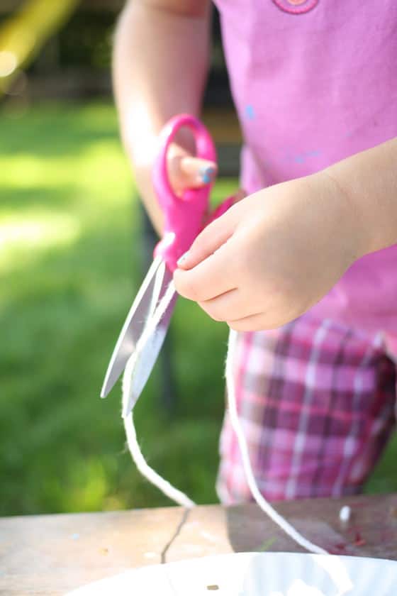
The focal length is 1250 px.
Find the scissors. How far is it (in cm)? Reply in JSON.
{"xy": [164, 261], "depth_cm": 53.4}
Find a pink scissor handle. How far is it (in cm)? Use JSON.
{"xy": [190, 199], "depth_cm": 57.2}
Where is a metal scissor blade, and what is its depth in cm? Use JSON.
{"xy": [135, 323], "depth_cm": 51.7}
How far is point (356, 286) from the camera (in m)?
0.637
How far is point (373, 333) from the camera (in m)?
0.655
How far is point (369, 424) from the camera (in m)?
0.700
